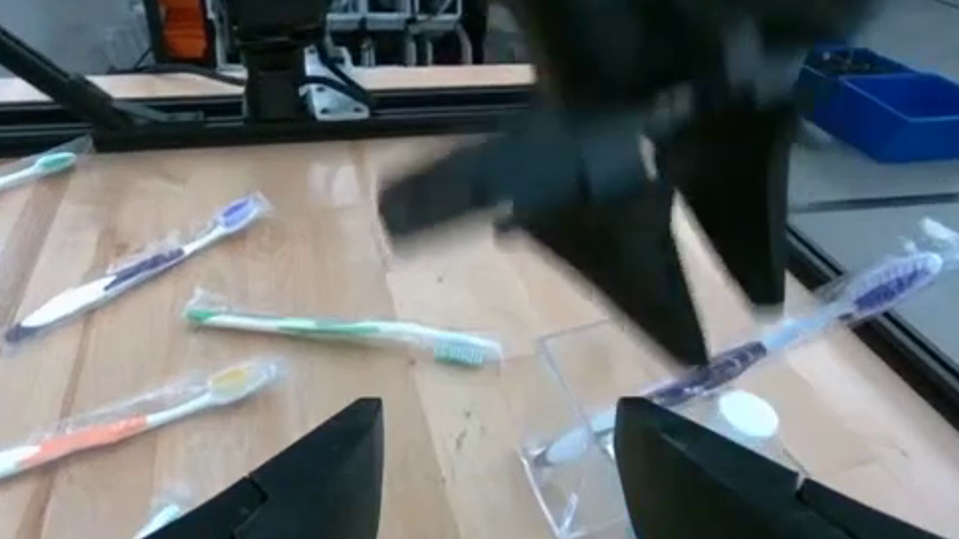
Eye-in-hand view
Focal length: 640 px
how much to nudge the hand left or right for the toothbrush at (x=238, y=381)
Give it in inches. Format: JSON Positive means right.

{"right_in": -4.7}

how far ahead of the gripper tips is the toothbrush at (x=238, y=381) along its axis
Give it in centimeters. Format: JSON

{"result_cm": 21.4}

